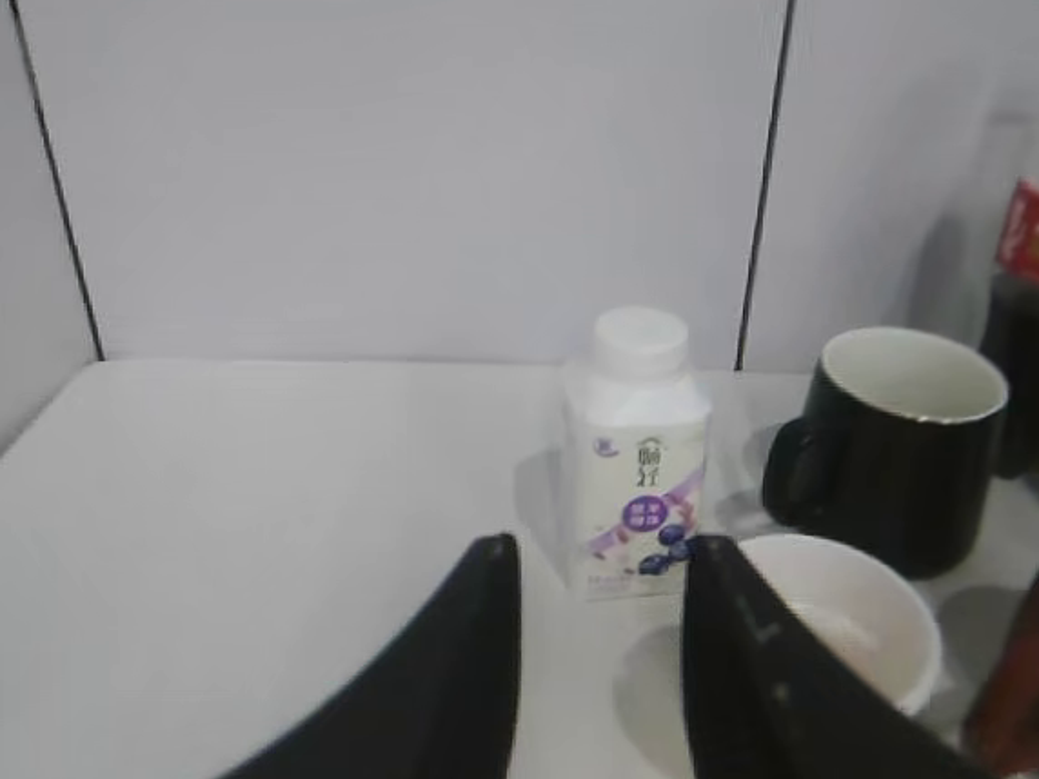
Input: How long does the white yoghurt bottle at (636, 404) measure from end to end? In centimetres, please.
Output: 12.4
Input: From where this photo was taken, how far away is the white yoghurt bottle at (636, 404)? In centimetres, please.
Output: 34.9
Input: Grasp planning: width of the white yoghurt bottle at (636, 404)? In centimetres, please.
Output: 5.7
